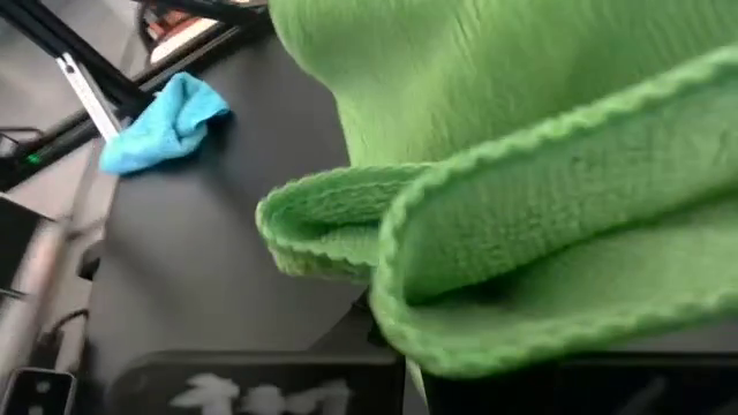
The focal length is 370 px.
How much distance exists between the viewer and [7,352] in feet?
5.524

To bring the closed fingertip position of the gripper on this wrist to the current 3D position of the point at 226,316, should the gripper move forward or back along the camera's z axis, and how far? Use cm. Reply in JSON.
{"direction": "forward", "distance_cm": 17.3}

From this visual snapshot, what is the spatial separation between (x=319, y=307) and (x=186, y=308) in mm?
127

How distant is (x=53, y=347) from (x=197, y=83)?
30.4 centimetres

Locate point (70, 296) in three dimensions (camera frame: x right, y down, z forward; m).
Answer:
(-1.425, 0.417, 1.754)

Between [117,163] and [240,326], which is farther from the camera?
[117,163]

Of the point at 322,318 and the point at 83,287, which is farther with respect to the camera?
the point at 83,287

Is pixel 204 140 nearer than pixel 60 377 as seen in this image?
No

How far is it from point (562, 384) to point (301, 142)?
343mm

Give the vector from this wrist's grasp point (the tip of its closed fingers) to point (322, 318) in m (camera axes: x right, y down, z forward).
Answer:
(-0.043, 0.054, 0.139)

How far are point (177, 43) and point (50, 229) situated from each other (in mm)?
2296

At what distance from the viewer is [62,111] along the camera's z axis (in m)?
3.021

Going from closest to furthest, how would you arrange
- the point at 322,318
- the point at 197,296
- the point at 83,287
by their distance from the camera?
the point at 322,318
the point at 197,296
the point at 83,287

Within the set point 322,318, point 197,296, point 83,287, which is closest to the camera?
point 322,318

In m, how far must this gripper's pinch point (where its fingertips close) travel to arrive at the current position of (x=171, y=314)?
0.274

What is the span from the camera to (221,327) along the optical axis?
0.279 meters

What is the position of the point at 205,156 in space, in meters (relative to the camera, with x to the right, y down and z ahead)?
(-0.183, -0.059, 0.413)

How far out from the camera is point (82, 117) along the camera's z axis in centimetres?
58.8

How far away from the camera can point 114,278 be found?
0.362 metres

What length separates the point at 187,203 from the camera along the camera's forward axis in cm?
38.0

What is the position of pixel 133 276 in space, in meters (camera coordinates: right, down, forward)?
(-0.227, 0.064, 0.353)

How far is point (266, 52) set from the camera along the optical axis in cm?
48.8

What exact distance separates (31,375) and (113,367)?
53mm

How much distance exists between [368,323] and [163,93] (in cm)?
45.7

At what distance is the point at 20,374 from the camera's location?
279 mm

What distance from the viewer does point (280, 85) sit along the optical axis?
42.9cm

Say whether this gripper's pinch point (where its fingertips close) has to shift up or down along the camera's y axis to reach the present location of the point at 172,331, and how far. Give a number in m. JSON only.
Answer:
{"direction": "down", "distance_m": 0.079}
